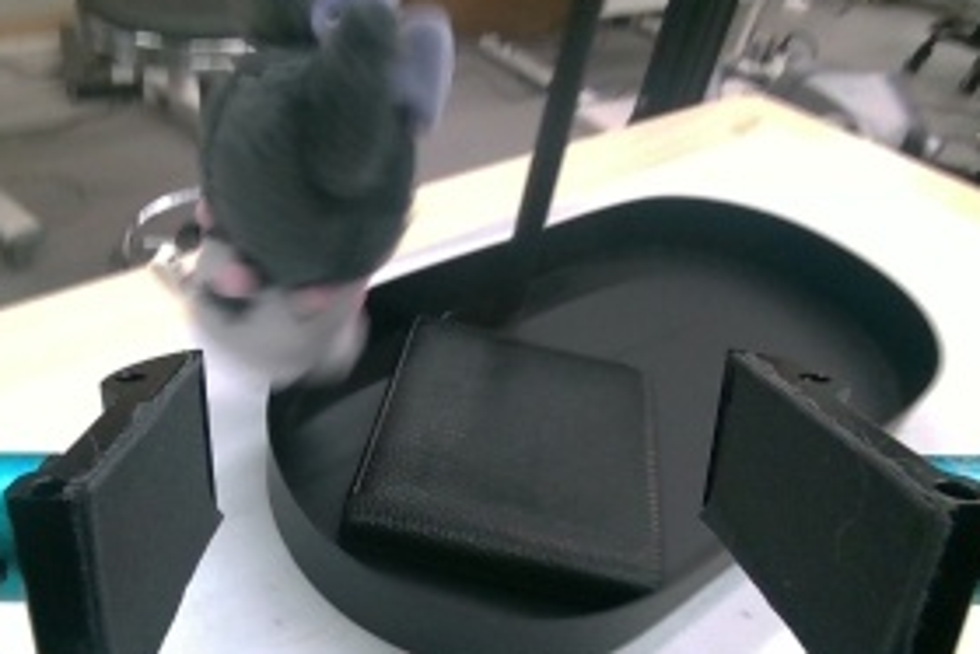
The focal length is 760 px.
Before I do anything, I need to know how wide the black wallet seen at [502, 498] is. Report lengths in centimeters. 9.6 cm.
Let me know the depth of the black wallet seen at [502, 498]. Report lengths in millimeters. 243 mm.
